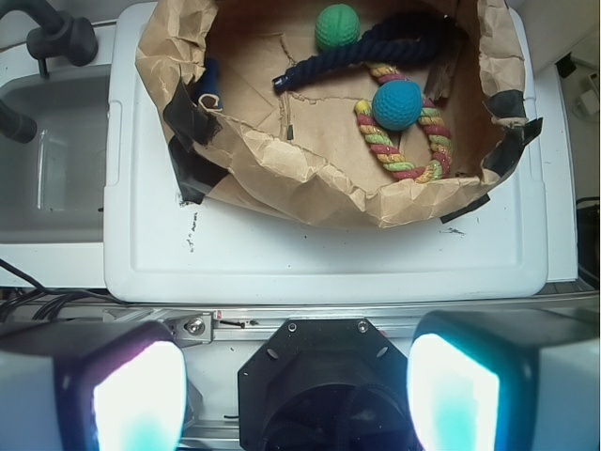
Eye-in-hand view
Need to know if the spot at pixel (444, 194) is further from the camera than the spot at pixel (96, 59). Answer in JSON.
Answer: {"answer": false}
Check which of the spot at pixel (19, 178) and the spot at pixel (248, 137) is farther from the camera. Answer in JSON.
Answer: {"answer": "spot at pixel (19, 178)"}
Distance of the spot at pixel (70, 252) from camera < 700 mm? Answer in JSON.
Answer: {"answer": true}
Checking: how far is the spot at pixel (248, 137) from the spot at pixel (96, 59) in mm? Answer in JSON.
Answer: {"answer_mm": 229}
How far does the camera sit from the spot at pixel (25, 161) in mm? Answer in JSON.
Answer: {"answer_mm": 286}
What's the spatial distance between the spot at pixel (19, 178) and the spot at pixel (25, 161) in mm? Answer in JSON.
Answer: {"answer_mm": 18}
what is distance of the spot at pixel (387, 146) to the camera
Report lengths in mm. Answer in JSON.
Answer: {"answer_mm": 273}
